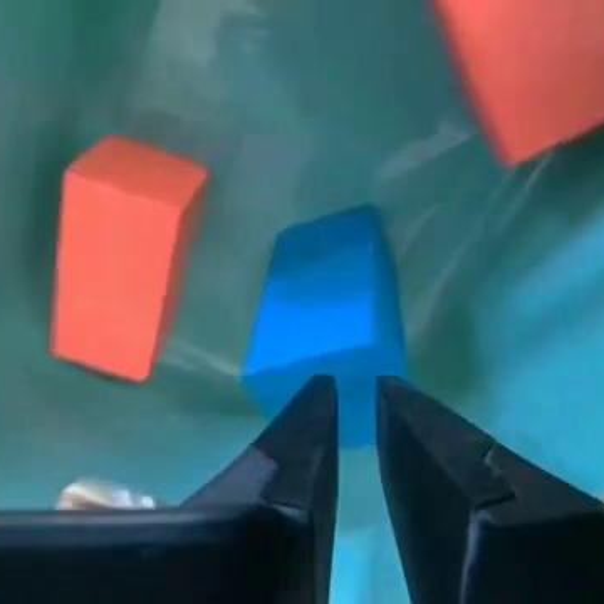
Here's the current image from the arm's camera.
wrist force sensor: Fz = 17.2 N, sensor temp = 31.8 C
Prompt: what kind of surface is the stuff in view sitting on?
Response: a smooth, slightly shiny blue-green surface

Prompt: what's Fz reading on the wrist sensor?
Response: Fz is reading 17.2 N.

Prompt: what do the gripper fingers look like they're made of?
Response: black plastic, or something similar

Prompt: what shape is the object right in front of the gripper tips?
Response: It's a rectangular block with flat sides.

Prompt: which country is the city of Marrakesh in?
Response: Morocco

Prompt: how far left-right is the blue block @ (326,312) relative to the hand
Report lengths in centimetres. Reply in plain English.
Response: The side-to-side move that centers the gripper on the blue block @ (326,312) is 0.7 cm to the left.

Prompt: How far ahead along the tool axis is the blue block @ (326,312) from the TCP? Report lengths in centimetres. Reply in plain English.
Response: The forward distance from the fingertips along the approach axis to the blue block @ (326,312) is 1.7 cm.

